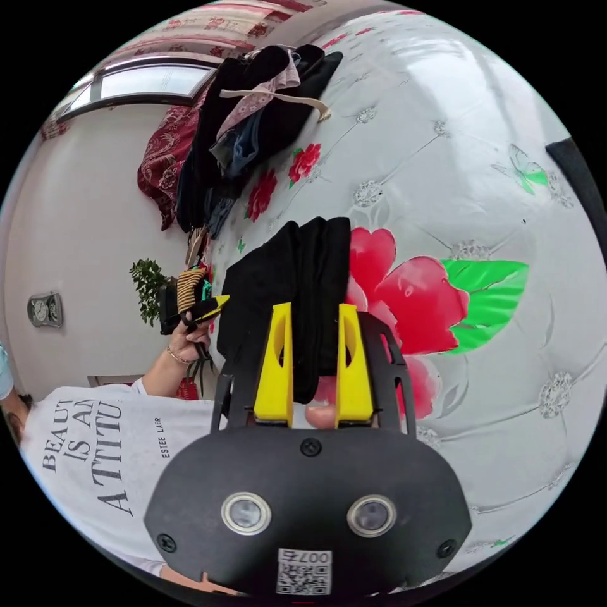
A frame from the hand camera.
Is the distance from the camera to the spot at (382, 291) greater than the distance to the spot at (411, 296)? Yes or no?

Yes.

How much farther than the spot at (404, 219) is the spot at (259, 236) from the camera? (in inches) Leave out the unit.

9.4

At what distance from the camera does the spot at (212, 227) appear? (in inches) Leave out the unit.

28.2

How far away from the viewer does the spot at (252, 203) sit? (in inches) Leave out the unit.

16.9

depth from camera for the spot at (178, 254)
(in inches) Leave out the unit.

51.6

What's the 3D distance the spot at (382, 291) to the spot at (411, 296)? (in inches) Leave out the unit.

1.2

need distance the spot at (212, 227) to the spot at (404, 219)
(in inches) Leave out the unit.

33.1

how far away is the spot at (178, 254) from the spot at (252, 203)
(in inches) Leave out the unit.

53.0

